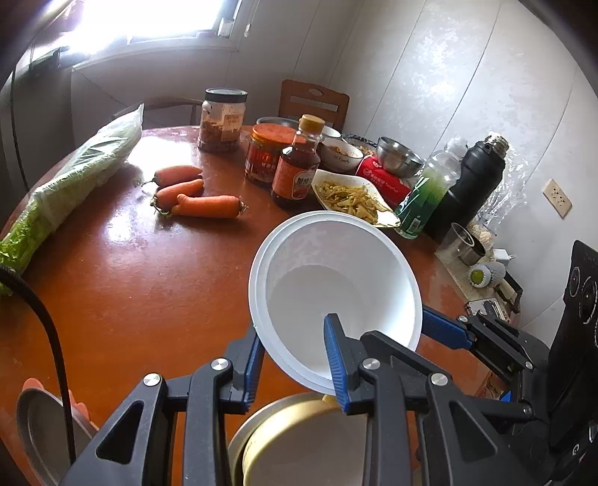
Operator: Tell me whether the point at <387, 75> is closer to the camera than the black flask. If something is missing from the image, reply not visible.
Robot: no
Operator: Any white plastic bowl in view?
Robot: yes
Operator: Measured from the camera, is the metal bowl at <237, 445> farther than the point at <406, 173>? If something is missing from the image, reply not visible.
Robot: no
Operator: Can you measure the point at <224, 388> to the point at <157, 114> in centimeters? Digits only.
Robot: 131.8
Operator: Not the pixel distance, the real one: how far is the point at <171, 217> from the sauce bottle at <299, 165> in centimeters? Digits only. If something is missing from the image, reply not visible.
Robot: 20.2
